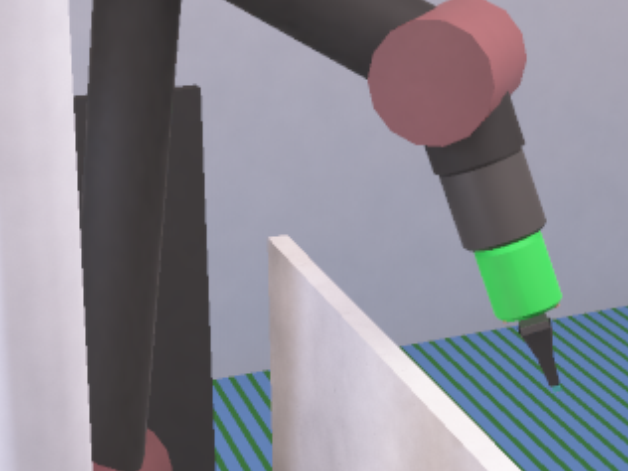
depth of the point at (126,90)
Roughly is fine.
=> around 105 cm
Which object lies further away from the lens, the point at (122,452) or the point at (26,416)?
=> the point at (122,452)
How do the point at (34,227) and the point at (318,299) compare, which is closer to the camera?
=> the point at (34,227)
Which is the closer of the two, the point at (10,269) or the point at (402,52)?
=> the point at (10,269)
